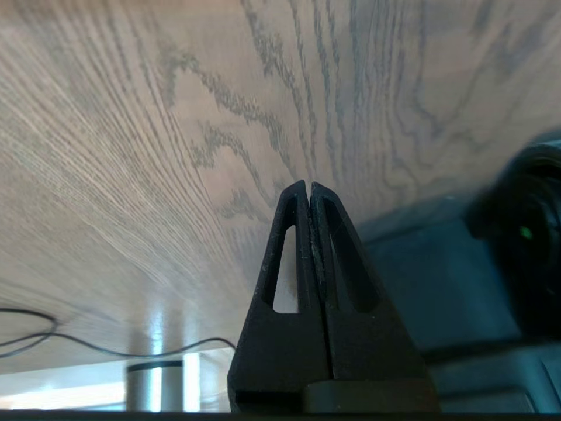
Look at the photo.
Q: How far does point 9,102 lie from the point of view of this shot? Reply in plain English.
A: It's 23.2 centimetres away.
Q: Work out whether point 34,295 or point 77,176 is the more distant one. Reply in plain English.
A: point 34,295
Q: Compare point 369,31 with point 218,176: which one is closer to the camera? Reply in plain English.
A: Point 369,31 is nearer.
Q: What's the length of the vector from point 34,295 to point 82,126? Reply in plain English.
A: About 40.3 centimetres, straight-line.
